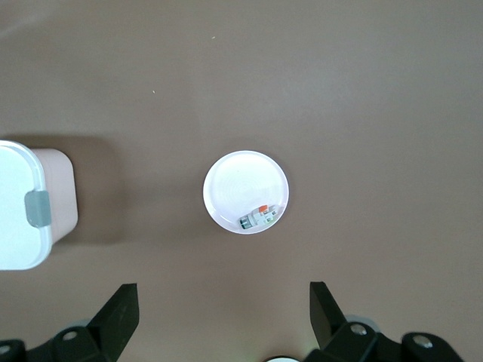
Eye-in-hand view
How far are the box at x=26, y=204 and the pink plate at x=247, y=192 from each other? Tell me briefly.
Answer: Just about 16.2 inches.
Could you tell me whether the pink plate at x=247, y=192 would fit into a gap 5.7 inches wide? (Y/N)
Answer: N.
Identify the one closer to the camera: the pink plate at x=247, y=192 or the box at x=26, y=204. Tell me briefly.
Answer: The box is in front.
